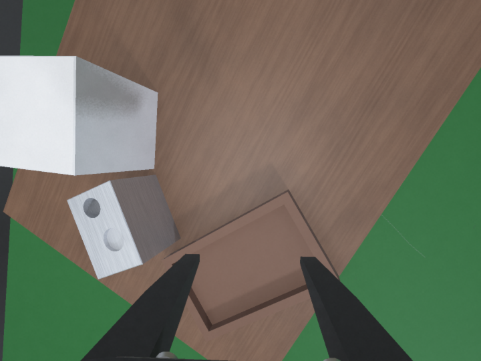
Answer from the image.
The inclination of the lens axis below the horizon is 76°.
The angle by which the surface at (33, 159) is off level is 0°.
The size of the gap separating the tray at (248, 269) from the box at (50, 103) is 74 mm.
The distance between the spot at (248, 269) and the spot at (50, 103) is 177 mm.
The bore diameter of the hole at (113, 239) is 17 mm.
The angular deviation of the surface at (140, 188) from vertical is 0°.
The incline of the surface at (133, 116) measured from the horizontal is 90°.
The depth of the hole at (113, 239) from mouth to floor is 3 mm.
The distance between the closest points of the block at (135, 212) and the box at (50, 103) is 5 mm.
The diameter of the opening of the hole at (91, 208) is 14 mm.
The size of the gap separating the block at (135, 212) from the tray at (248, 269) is 8 mm.
